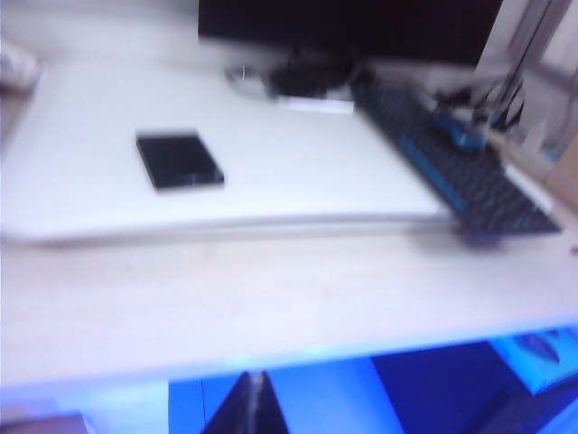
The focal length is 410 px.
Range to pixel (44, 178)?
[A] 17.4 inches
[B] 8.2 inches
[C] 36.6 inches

A

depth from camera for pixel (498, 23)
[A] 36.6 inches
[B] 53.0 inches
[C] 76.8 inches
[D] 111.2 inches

A

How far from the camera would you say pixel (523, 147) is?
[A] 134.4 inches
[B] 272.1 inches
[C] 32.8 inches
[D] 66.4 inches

C

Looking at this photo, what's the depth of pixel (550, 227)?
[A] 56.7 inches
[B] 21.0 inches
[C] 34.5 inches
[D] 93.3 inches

B

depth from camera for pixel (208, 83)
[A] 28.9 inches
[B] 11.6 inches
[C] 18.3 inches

A

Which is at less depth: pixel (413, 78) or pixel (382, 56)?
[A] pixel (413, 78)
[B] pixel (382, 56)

B

